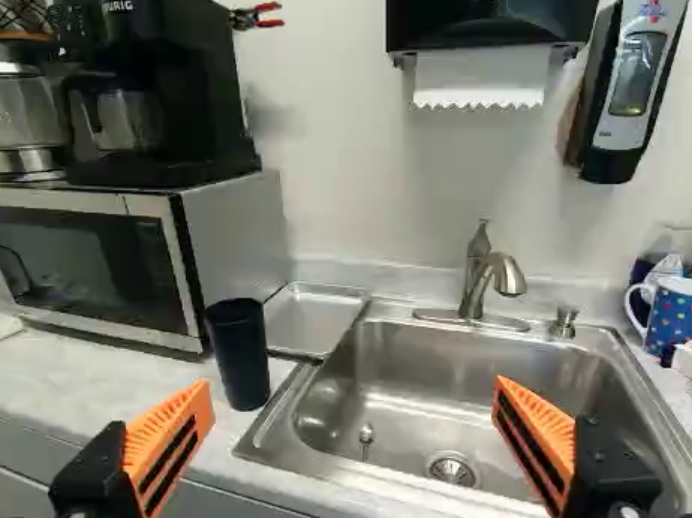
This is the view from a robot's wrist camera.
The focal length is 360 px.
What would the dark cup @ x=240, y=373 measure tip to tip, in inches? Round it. about 7 inches
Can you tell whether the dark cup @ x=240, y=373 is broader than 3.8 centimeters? yes
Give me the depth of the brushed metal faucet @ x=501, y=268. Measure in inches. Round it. about 23 inches
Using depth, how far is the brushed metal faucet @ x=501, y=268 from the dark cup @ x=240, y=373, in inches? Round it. about 18 inches
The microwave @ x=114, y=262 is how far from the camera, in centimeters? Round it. about 63 centimeters
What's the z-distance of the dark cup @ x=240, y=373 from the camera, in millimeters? about 549 millimeters
